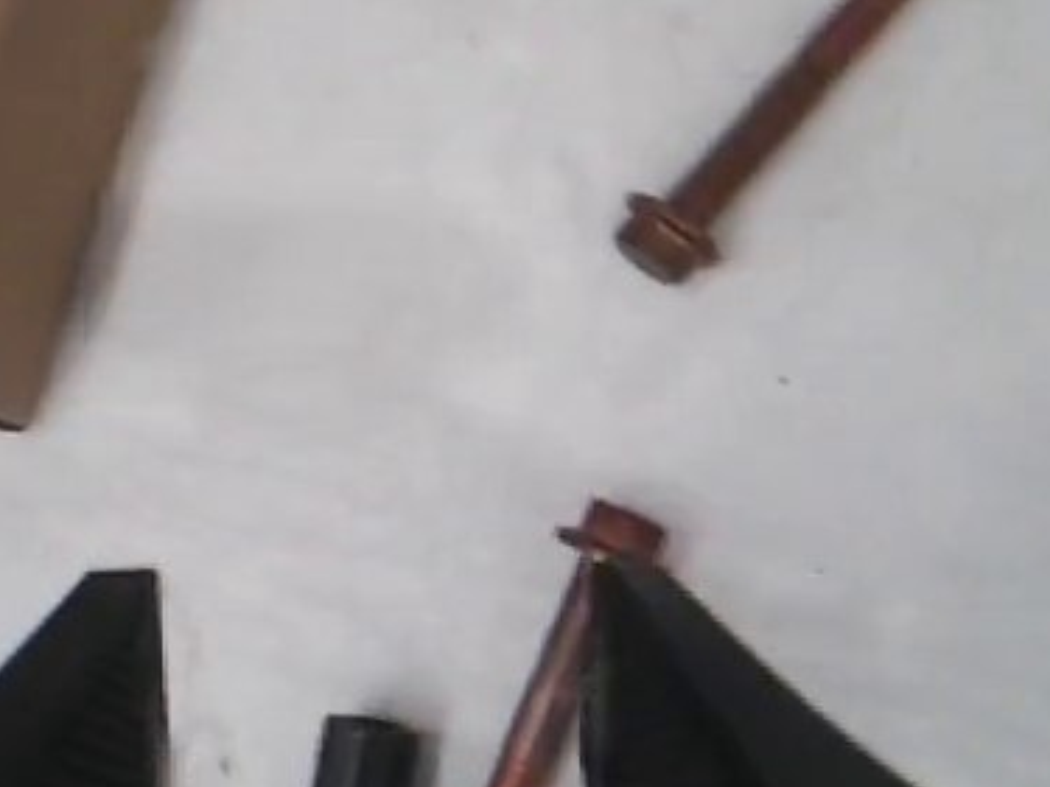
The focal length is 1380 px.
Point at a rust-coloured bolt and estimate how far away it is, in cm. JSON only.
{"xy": [667, 239], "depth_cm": 25.9}
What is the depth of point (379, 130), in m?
0.300
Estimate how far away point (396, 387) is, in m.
0.278
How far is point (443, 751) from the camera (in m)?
0.250
